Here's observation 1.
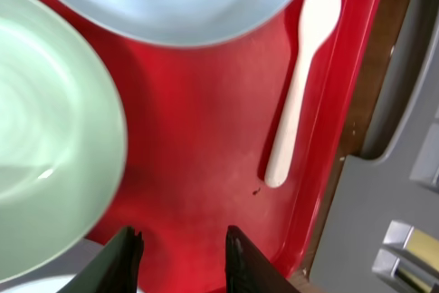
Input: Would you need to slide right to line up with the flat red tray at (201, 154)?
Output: Yes.
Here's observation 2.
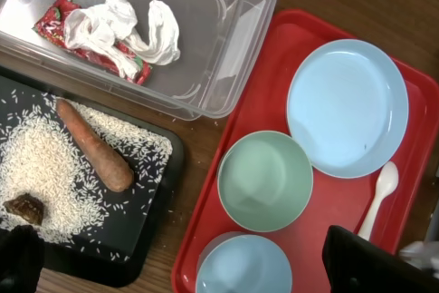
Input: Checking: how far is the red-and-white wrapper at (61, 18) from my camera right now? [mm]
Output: 325
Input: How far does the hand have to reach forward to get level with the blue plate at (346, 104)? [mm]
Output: 313
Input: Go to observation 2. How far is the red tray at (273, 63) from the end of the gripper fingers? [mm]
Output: 342
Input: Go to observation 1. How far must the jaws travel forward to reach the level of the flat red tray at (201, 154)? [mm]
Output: 101
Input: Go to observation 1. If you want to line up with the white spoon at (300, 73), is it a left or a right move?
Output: right
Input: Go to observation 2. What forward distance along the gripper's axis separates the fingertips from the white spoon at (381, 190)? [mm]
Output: 269
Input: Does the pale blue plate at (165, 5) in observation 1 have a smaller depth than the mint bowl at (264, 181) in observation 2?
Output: Yes.
